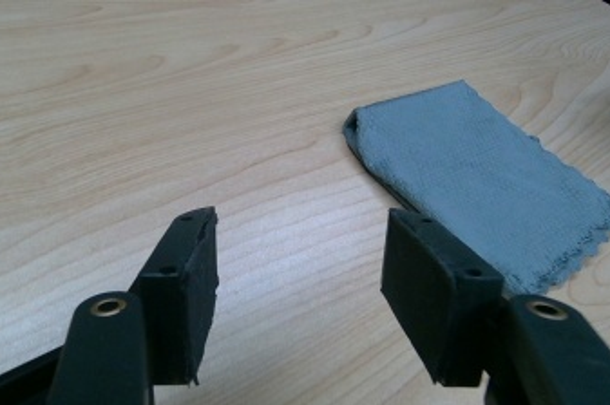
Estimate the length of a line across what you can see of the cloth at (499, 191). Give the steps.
Physical span ≈ 12.6 cm
Edge pixels: (391, 100), (582, 261)
Apparent span = √((582 − 391)² + (261 − 100)²) = 250 px
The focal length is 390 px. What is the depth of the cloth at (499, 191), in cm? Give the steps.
Distance from the camera = focal length × physical span / apparent span = 390 × 12.6 / 250 = 19.7 cm
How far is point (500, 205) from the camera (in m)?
0.203
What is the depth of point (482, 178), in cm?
21.3
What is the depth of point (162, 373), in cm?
7.5
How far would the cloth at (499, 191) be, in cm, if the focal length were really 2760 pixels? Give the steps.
Distance from the camera = focal length × physical span / apparent span = 2760 × 12.6 / 250 = 139.1 cm
